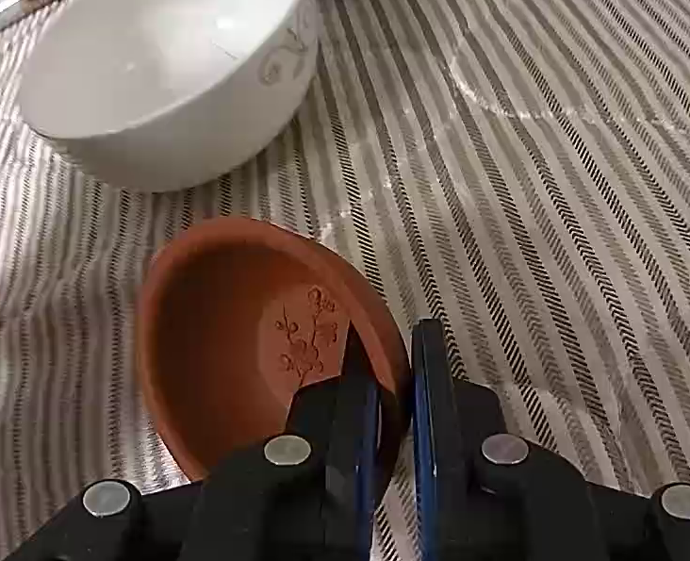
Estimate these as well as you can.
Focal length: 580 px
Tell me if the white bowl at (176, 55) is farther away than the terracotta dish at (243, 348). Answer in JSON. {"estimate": true}
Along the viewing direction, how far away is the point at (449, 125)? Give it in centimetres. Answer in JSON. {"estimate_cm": 20.5}
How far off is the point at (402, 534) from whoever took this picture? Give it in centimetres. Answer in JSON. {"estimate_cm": 14.6}
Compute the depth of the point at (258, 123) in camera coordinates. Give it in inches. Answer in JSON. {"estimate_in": 7.3}
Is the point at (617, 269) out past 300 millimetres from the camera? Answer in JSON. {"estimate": false}
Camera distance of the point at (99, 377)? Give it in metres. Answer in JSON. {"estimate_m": 0.195}
